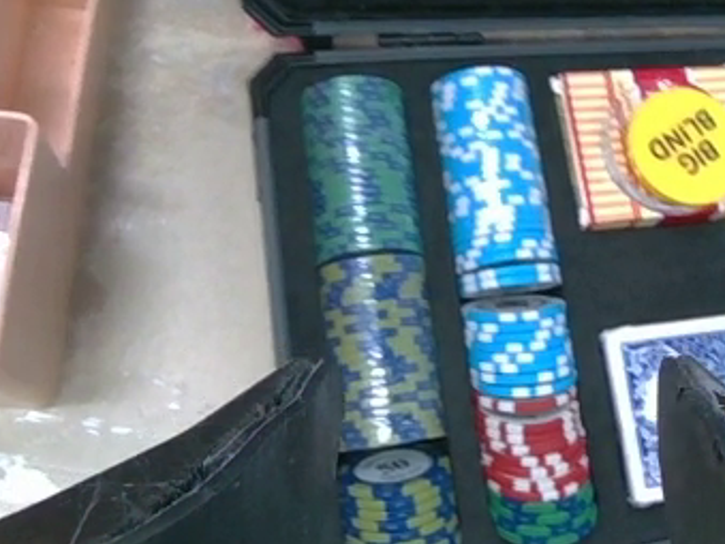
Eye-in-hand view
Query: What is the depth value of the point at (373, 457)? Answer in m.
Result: Depth: 0.331 metres.
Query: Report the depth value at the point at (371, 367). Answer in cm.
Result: Estimated at 32.3 centimetres.
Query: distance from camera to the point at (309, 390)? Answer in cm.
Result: 12.9 centimetres from the camera.
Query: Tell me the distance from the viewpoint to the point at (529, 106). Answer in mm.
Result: Depth: 361 millimetres.
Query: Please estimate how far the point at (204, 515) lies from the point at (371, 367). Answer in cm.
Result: About 23.2 centimetres apart.
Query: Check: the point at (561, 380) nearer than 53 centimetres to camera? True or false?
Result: true
